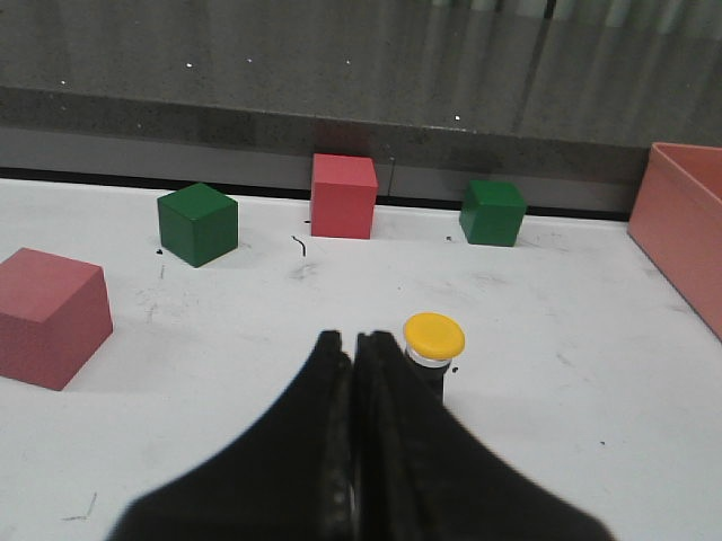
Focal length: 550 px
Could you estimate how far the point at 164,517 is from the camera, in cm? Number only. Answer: 5.6
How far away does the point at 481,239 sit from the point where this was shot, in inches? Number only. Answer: 22.1
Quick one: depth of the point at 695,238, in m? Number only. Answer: 0.511
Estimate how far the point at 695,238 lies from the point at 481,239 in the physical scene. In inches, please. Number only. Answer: 7.5
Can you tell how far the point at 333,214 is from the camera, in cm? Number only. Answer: 52.6
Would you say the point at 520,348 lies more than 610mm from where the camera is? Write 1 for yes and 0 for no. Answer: 0
